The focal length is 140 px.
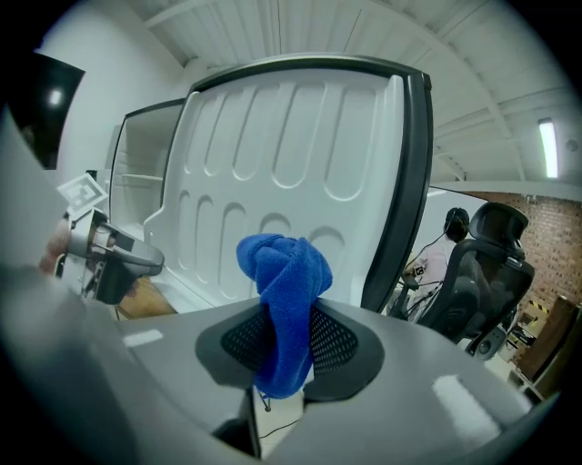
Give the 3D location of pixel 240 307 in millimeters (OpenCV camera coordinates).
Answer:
(-33, 49, 76)

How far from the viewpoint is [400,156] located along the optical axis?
10.1cm

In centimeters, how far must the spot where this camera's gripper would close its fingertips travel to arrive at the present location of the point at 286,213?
8.4

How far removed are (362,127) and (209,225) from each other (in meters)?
0.236

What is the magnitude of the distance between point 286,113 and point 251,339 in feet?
0.719

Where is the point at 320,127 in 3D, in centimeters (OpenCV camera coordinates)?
(2.9, -11.2, 12.9)

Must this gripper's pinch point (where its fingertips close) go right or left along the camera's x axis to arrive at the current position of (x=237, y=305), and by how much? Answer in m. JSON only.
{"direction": "left", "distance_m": 0.029}

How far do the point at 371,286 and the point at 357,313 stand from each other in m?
0.069

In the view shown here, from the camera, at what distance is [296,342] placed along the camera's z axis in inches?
3.23

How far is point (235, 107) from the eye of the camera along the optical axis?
0.504 feet

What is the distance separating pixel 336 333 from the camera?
67mm

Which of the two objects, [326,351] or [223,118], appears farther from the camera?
[223,118]

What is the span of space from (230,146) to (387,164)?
19.2 centimetres

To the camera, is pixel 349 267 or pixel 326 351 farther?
pixel 349 267

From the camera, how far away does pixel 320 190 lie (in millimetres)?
139

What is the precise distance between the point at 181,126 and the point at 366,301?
1.243ft

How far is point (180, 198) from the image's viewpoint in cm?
20.5

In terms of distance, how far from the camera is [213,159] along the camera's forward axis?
17.4cm

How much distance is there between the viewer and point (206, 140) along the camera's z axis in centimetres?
17.4

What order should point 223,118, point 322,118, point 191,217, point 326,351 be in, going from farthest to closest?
point 191,217, point 223,118, point 322,118, point 326,351

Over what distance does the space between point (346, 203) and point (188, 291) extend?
0.305 m

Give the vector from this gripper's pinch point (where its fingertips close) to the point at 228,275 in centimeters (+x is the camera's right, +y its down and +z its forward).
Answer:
(-9.2, 1.7, 8.5)

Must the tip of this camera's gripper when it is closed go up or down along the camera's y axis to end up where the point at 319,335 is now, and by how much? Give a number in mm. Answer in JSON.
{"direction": "down", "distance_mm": 20}

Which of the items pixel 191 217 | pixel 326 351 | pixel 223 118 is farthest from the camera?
pixel 191 217

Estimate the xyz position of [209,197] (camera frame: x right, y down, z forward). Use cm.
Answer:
(-12.5, -4.7, 18.3)

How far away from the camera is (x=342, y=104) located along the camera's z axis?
118 mm

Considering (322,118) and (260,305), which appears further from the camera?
(322,118)
